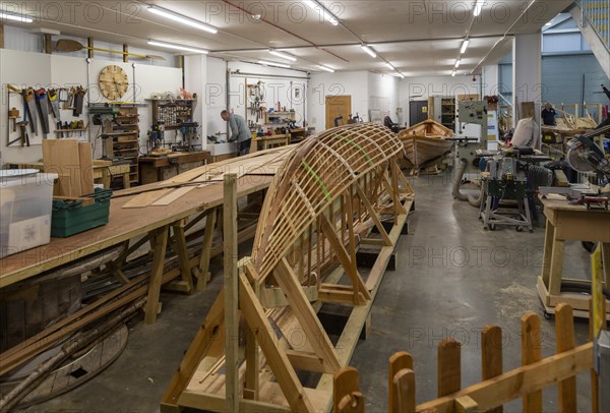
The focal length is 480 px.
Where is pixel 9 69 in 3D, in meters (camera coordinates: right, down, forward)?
(-4.33, -2.00, 7.07)

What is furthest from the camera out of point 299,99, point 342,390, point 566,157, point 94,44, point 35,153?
point 299,99

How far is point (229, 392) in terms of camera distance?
2254mm

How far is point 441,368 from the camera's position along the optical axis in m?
1.50

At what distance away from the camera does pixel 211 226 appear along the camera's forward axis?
448 centimetres

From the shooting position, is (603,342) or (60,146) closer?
(603,342)

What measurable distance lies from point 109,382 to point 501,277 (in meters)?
3.71

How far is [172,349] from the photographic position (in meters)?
3.45

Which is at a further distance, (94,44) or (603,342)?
(94,44)

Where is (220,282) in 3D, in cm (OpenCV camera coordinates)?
(-84, 75, 477)

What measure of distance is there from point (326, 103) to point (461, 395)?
1685 centimetres

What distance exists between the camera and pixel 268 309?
330 centimetres

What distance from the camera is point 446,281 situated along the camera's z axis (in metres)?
4.78

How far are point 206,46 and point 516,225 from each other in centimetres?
752

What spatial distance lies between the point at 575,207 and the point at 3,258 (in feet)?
12.2

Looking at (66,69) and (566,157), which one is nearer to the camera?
(566,157)

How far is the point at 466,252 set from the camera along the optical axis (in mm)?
5719

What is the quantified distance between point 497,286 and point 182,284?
296cm

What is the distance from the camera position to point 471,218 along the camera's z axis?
7.44m

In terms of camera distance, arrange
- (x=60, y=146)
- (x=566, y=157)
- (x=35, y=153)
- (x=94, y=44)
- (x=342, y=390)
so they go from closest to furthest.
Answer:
(x=342, y=390) → (x=60, y=146) → (x=566, y=157) → (x=35, y=153) → (x=94, y=44)

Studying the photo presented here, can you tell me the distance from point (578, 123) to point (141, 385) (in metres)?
10.4

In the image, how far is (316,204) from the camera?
10.2ft

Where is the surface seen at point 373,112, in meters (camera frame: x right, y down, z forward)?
(2.57, -3.53, 18.11)
